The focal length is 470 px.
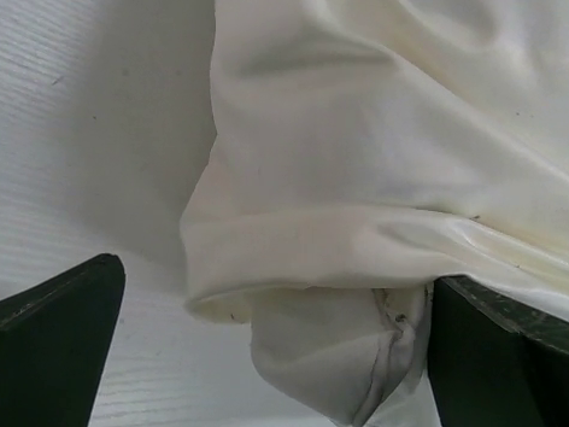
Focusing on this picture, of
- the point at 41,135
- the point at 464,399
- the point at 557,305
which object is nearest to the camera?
the point at 464,399

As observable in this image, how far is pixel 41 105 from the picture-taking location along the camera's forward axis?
17.5 centimetres

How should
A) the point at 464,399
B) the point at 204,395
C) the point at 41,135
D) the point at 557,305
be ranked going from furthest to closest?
the point at 204,395
the point at 41,135
the point at 557,305
the point at 464,399

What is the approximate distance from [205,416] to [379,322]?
0.495 feet

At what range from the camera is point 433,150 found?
0.416 ft

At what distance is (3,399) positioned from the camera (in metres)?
0.086

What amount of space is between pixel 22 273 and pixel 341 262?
0.416 ft

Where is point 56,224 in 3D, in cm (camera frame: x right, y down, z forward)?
(-8.9, 0.4, 18.1)

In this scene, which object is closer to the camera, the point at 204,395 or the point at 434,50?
the point at 434,50

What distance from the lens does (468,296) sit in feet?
0.343

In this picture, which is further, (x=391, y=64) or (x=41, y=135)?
(x=41, y=135)

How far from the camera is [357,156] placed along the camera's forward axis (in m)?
0.123

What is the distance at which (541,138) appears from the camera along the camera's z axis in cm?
15.3

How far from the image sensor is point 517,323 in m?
0.088

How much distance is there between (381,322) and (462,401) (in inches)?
0.99

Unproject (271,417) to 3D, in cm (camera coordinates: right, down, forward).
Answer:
(-0.7, 11.5, 26.5)

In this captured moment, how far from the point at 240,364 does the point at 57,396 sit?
149mm

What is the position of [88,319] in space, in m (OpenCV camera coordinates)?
(-0.052, 0.028, 0.124)

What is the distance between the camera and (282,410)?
0.889 ft

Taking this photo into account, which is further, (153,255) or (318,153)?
(153,255)

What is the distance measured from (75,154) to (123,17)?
0.201 feet

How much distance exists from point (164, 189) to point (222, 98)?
0.258ft

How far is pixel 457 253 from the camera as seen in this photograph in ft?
0.400
